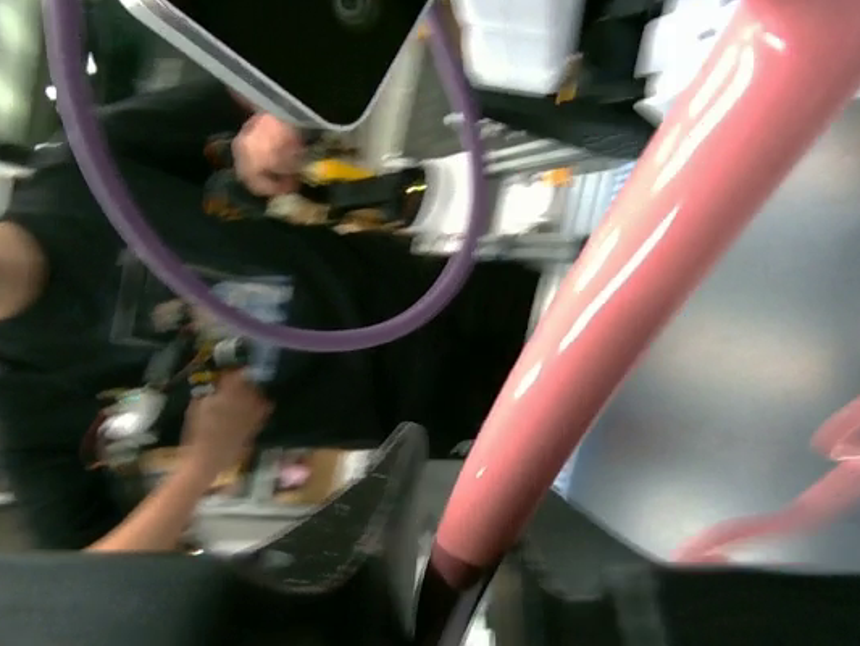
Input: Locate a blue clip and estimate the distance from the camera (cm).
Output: Not visible
